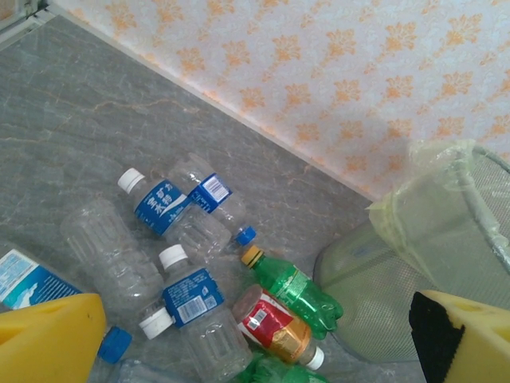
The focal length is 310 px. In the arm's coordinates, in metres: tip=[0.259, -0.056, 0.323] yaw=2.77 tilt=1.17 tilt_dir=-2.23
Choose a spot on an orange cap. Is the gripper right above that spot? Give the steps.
Orange cap: pixel (252, 255)
Where the gripper would land: below the image
Offset right in the image ≈ 0.167 m
Offset up in the image ≈ 0.166 m
Image right, in the arm's axes = (cos(yaw), sin(yaw)) = (cos(2.77), sin(2.77)) = (-0.932, 0.363)
Image up, in the arm's axes = (-sin(yaw), cos(yaw)) = (-0.363, -0.932)
Move = offset right · image right + offset up · image up = 0.167 · (-0.932, 0.363) + 0.166 · (-0.363, -0.932) = (-0.216, -0.094) m
Target = tip + move = (0.259, -0.056) + (-0.216, -0.094) = (0.043, -0.150) m
Distance to move = √((-0.216)² + (-0.094)²) = 0.236 m
Lined up (within 0.02 m)? 0.236 ≥ 0.02, so no
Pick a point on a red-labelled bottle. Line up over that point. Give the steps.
Red-labelled bottle: pixel (272, 327)
Where the gripper would land: below the image
Offset right in the image ≈ 0.182 m
Offset up in the image ≈ 0.065 m
Image right, in the arm's axes = (cos(yaw), sin(yaw)) = (cos(2.77), sin(2.77)) = (-0.932, 0.363)
Image up, in the arm's axes = (-sin(yaw), cos(yaw)) = (-0.363, -0.932)
Move = offset right · image right + offset up · image up = 0.182 · (-0.932, 0.363) + 0.065 · (-0.363, -0.932) = (-0.193, 0.005) m
Target = tip + move = (0.259, -0.056) + (-0.193, 0.005) = (0.066, -0.051) m
Distance to move = √((-0.193)² + 0.005²) = 0.193 m
Already lined up (within 0.02 m)? 0.193 ≥ 0.02, so no
